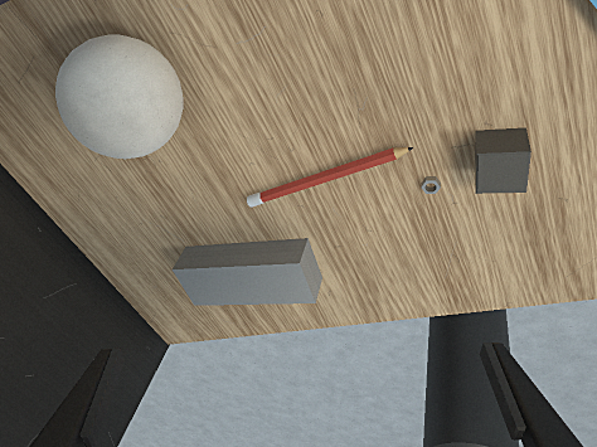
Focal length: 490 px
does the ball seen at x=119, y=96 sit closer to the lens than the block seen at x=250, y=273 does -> yes
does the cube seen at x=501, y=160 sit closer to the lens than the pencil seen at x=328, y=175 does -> yes
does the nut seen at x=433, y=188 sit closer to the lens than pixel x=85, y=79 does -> no
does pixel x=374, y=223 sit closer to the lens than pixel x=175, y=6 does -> no
